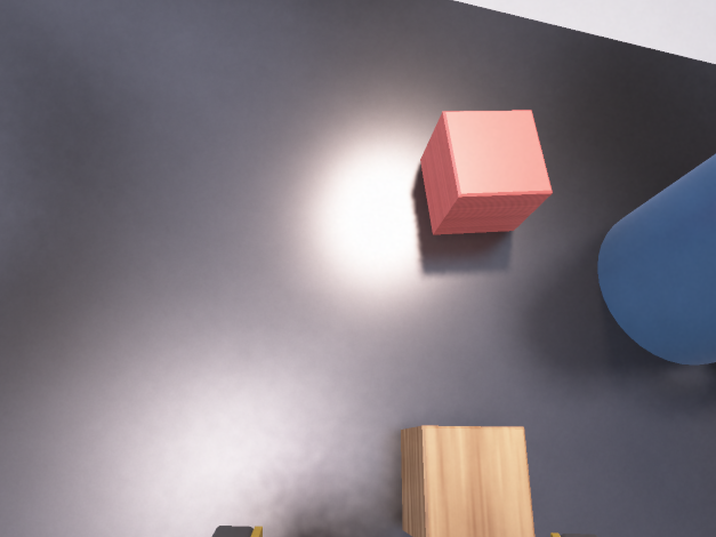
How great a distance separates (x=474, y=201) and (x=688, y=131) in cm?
17.8

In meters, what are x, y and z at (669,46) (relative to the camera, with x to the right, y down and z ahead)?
(0.853, -0.608, 1.418)

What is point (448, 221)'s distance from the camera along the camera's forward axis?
0.833ft

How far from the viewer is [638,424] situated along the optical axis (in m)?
0.251

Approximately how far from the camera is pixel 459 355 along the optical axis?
0.250 meters

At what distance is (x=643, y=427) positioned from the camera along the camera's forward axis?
0.822ft

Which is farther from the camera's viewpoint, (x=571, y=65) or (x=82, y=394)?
(x=571, y=65)

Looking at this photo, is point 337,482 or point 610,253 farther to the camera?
point 610,253

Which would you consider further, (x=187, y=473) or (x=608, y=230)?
(x=608, y=230)

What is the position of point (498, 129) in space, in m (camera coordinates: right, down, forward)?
(0.066, -0.065, 0.243)

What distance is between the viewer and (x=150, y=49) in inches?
11.24

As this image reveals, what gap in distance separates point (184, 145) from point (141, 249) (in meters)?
0.061

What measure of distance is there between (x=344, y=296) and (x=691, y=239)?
151 millimetres

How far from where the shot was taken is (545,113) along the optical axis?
30.7 centimetres

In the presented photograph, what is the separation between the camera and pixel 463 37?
31.8cm

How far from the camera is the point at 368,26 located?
31.1cm

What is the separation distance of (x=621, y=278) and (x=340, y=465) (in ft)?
0.536
